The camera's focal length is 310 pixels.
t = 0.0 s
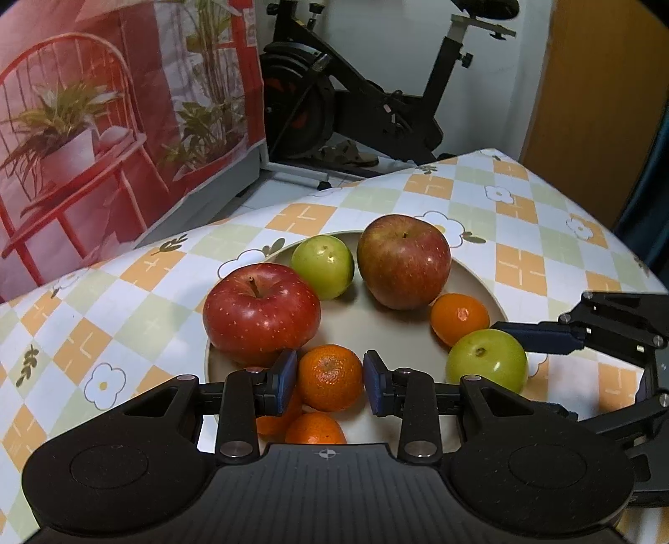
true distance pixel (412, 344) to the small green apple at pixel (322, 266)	0.080 metres
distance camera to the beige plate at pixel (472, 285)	0.211 metres
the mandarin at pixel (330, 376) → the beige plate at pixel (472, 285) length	0.129 metres
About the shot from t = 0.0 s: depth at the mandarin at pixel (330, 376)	0.147 metres
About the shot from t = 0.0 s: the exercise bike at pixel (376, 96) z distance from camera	0.778 metres
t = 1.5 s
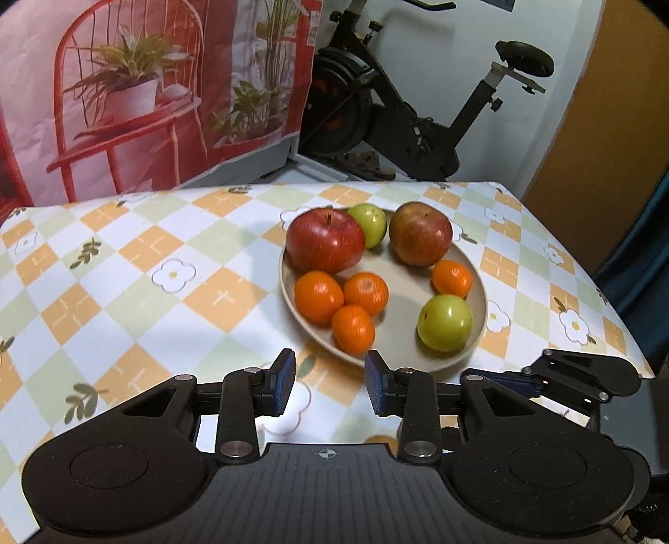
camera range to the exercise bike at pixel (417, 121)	0.875 metres
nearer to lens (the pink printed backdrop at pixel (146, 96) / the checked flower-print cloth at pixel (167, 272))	the checked flower-print cloth
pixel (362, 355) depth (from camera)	0.227 metres
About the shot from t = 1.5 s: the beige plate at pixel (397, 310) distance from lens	0.277 metres
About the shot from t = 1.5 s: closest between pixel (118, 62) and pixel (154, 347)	pixel (154, 347)
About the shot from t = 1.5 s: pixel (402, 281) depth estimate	0.301 metres
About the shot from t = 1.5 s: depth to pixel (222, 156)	0.917 metres
